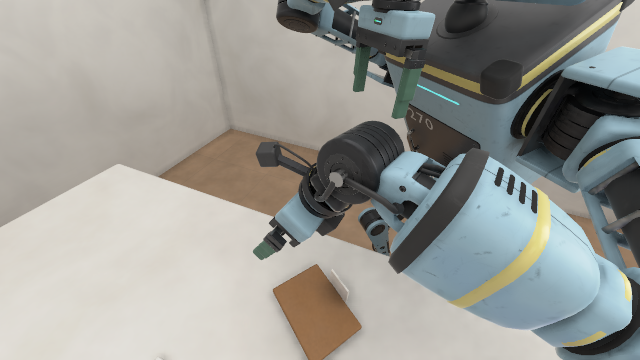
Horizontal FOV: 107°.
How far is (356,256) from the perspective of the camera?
1.687ft

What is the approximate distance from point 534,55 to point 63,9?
180.3 centimetres

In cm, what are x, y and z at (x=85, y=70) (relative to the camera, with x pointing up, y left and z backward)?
(57.1, 122.3, -125.8)

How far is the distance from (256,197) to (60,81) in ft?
3.759

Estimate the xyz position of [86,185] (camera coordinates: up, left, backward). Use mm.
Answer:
(-15, 623, -644)

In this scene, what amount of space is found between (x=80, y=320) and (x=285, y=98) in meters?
1.864

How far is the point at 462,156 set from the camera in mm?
206

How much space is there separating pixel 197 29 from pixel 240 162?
103.3 cm

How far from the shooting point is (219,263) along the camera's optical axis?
1.598 ft

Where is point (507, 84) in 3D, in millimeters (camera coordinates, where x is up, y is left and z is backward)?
(140, -275, -354)

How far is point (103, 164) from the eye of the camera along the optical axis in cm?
145.5

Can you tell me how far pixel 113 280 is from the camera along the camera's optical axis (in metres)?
0.450

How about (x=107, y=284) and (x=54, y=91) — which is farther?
(x=54, y=91)

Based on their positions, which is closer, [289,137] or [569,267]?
[569,267]

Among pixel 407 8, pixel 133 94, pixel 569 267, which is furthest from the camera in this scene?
pixel 133 94

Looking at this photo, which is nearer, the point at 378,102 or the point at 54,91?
the point at 54,91

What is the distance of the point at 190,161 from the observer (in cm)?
199.0

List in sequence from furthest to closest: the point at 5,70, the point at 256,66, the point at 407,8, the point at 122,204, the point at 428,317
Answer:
1. the point at 256,66
2. the point at 5,70
3. the point at 122,204
4. the point at 428,317
5. the point at 407,8

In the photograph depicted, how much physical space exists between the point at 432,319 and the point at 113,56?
1.898m

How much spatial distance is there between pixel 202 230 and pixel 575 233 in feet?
1.935

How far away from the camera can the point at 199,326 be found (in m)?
0.398

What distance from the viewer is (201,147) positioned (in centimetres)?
215.5

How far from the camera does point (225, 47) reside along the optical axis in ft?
6.388
